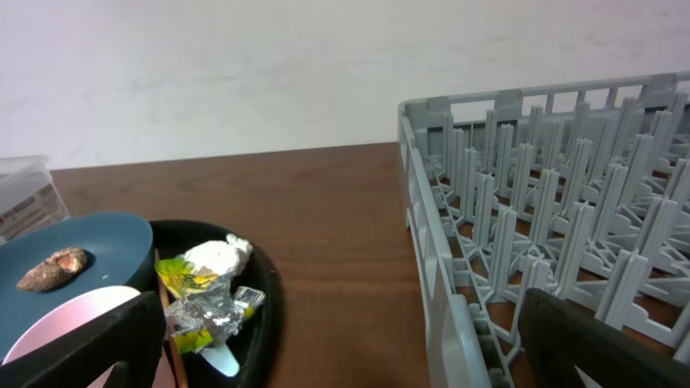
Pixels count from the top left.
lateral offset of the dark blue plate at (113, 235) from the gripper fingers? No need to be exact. From here, 27 cm left.
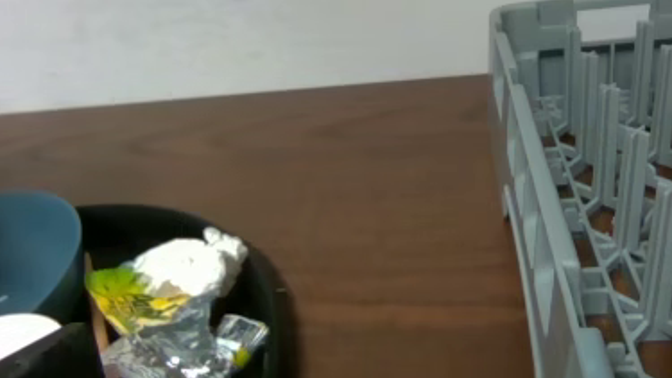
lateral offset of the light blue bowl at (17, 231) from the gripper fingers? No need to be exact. From here, 27 cm left.
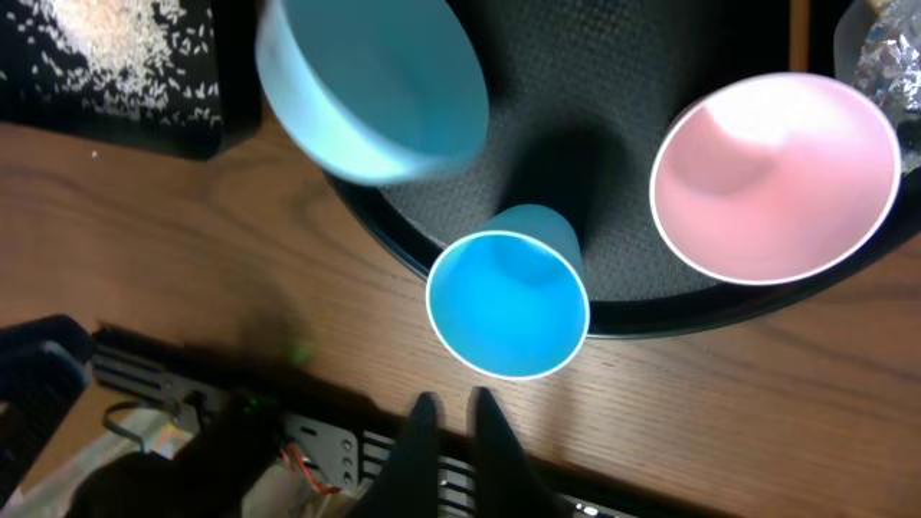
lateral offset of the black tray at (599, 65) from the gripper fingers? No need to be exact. From here, 7 cm right.
